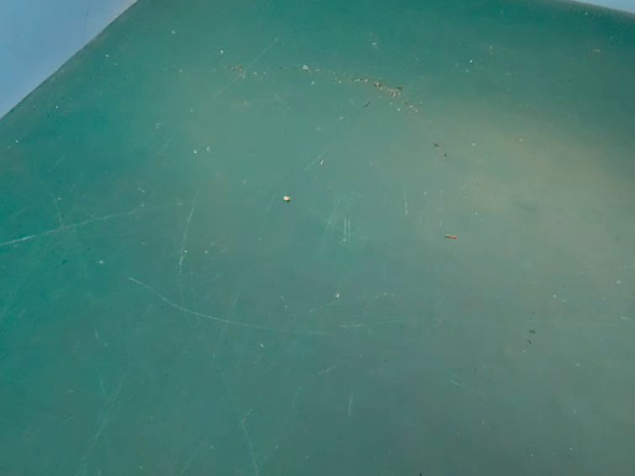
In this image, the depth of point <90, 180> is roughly 9.5 inches.
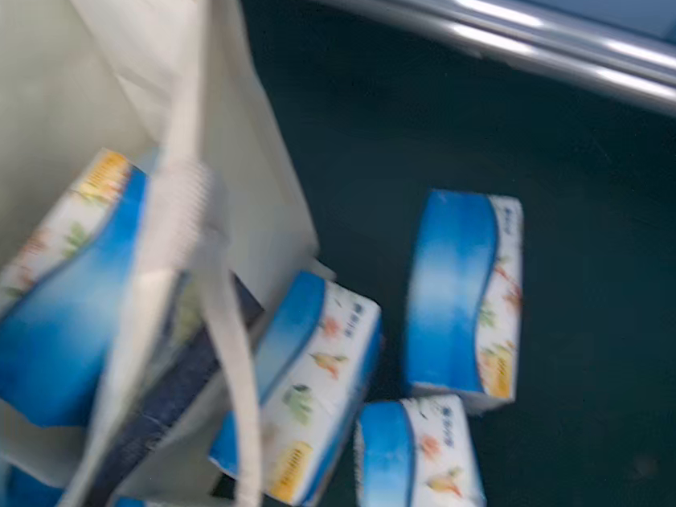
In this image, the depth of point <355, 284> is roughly 18.6 inches.
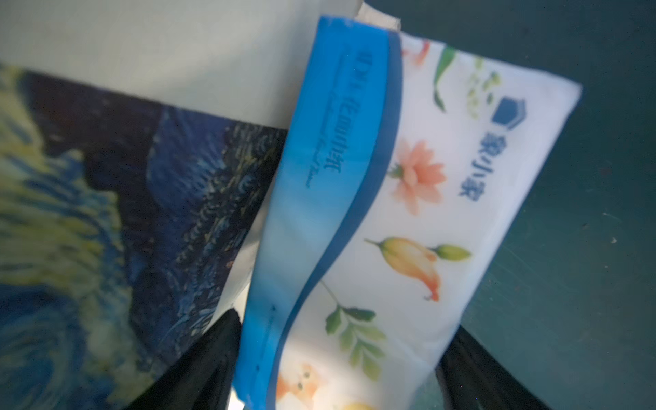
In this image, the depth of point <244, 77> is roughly 2.4 inches.
